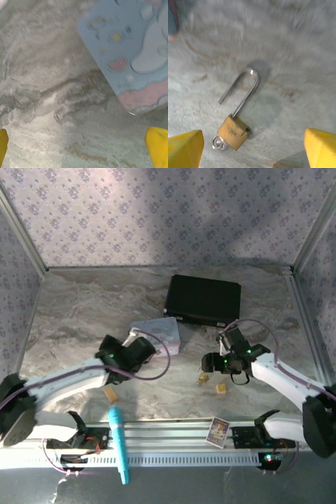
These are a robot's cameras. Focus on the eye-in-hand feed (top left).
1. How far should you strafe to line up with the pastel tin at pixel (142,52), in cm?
5.9 centimeters right.
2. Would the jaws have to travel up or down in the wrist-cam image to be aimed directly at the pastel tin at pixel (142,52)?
Up.
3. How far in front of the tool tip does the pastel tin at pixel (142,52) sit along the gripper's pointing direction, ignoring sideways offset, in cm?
Approx. 5.1 centimeters.
